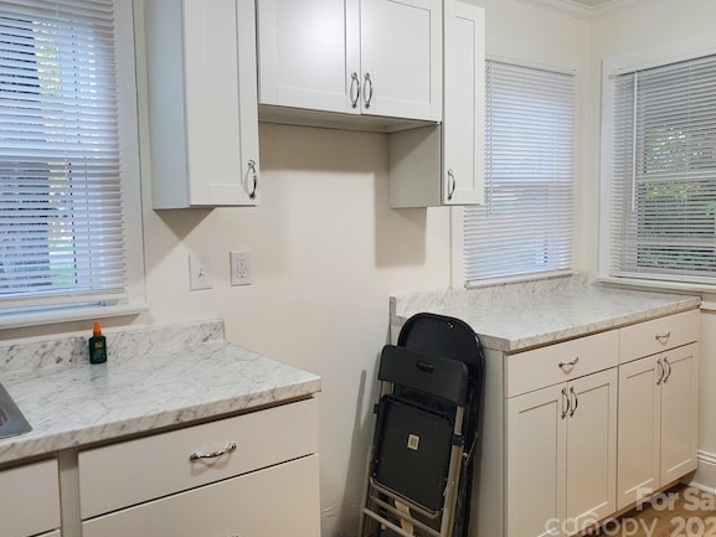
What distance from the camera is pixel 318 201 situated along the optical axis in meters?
2.45

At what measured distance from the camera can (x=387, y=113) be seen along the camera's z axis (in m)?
2.21

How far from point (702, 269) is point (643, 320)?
577 mm

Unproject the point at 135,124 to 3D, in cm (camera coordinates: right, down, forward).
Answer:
(-74, -48, 202)

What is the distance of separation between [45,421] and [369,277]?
4.78 ft

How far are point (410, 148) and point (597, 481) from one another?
5.27 ft

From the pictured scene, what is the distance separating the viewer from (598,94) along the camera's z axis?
11.0 feet

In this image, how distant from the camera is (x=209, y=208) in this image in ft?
7.08

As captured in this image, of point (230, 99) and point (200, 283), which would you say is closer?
point (230, 99)

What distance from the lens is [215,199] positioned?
72.5 inches

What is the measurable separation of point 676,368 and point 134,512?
2478mm

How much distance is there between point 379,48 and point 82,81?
100 cm

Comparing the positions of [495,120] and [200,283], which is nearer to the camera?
[200,283]

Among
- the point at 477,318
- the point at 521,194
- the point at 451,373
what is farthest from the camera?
the point at 521,194

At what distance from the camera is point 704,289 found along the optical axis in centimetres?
294

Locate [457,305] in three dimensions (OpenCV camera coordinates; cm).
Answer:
(47, 18, 287)

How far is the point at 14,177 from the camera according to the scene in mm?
1863

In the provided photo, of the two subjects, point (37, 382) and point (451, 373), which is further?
point (451, 373)

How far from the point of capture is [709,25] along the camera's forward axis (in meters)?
2.89

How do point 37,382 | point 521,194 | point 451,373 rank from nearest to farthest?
point 37,382 → point 451,373 → point 521,194

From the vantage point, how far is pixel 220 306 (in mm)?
2232

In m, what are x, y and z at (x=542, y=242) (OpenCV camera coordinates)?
(1.01, -0.14, 3.28)

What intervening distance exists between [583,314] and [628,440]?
0.60 m
